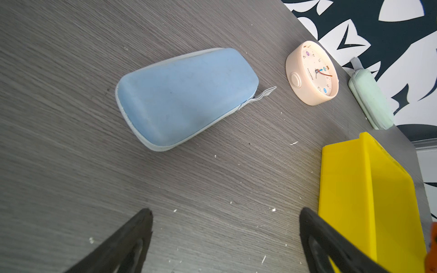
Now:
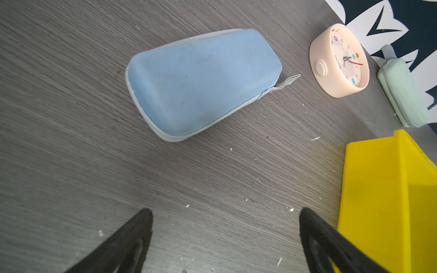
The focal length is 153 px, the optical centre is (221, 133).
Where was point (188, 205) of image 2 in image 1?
[175, 210]
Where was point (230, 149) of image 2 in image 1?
[214, 156]
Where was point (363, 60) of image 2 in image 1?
[333, 72]
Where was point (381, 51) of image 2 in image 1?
[350, 63]
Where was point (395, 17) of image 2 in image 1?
[358, 34]
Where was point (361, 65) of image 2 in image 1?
[331, 76]
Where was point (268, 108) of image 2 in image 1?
[249, 117]
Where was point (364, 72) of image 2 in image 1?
[334, 82]
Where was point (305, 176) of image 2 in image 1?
[285, 178]
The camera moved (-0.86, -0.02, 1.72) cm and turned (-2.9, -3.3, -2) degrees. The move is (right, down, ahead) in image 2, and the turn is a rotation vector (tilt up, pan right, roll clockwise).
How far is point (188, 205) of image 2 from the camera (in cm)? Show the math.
Same point in image 1: (175, 210)
Lens distortion: small, but non-square pixels can throw off triangulation
Depth by eye: about 14.8 cm
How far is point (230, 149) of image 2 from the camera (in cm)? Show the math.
Same point in image 1: (214, 156)
Lens distortion: small
Corrected for the turn = (214, 156) rotated by (2.9, 3.3, 2) degrees = (222, 148)
Shift in x = 222 - 230 = -8 px, too small to triangulate
Depth by eye: about 18.0 cm
